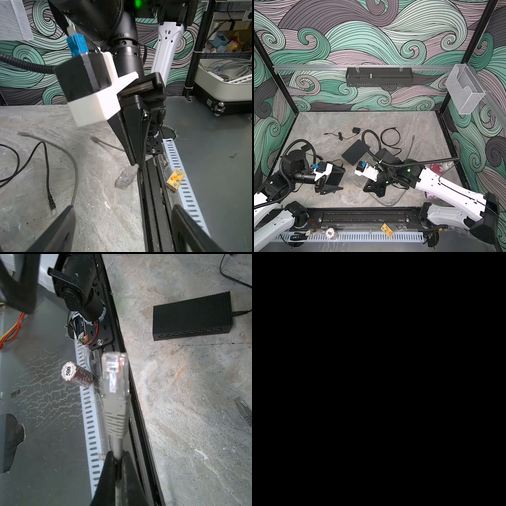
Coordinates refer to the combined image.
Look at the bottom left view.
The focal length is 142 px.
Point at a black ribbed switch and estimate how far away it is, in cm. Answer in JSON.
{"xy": [192, 317], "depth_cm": 27.7}
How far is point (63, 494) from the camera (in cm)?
32.1
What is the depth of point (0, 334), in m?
0.574
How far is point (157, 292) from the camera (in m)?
0.349
